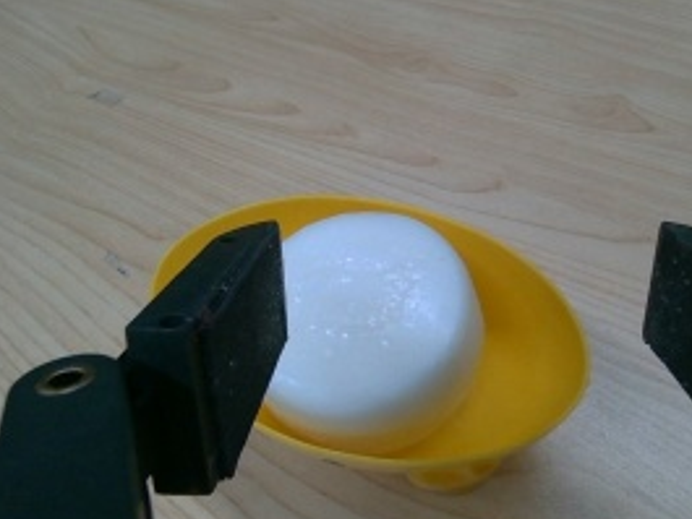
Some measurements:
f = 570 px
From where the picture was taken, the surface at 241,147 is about 0.29 m away.
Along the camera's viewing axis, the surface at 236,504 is 0.19 m out.
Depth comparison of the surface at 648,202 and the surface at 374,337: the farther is the surface at 648,202.
